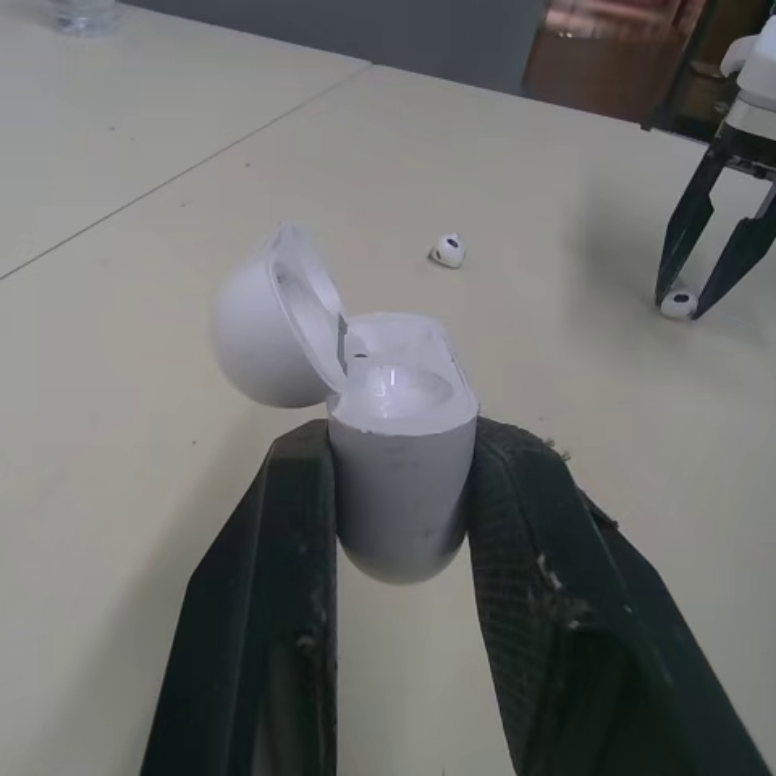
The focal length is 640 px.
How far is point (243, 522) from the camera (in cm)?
7.0
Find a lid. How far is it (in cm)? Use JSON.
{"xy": [277, 327], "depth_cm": 8.1}
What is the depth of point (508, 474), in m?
0.075
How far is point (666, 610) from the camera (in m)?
0.061
